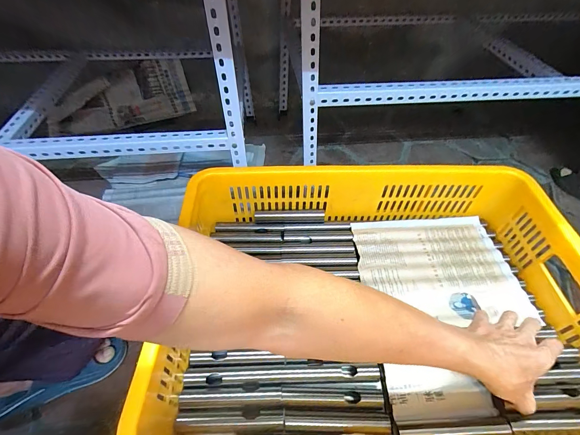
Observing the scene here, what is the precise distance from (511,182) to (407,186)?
174mm

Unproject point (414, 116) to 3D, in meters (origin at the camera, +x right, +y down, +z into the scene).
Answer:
(0.482, -0.391, 1.158)

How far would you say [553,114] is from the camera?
1.024 meters

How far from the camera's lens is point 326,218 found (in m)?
0.622

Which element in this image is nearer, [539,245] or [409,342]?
[409,342]

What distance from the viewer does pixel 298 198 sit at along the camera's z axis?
1.913 feet

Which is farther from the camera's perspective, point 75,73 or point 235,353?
point 75,73

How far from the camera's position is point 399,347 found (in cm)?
27.7

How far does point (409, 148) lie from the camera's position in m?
1.086

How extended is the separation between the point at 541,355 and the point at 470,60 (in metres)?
1.111

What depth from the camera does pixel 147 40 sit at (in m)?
1.083

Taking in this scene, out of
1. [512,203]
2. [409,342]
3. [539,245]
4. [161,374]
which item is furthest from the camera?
[512,203]

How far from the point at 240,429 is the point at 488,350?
0.316m

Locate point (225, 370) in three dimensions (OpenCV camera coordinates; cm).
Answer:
(-9.4, 22.2, 43.2)

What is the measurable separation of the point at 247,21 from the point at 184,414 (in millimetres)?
1022

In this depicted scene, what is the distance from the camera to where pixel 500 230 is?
579 millimetres

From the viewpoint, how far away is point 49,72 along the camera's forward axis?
3.210 feet

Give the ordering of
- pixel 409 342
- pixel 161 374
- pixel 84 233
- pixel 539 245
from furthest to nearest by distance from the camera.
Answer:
1. pixel 539 245
2. pixel 161 374
3. pixel 409 342
4. pixel 84 233

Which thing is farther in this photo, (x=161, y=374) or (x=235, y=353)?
(x=235, y=353)

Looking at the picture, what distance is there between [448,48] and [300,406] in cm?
122.1

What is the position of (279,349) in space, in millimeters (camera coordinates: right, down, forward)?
(-9, 114, 259)

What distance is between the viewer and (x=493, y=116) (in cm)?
109.2

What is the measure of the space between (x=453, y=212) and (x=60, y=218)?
648 mm
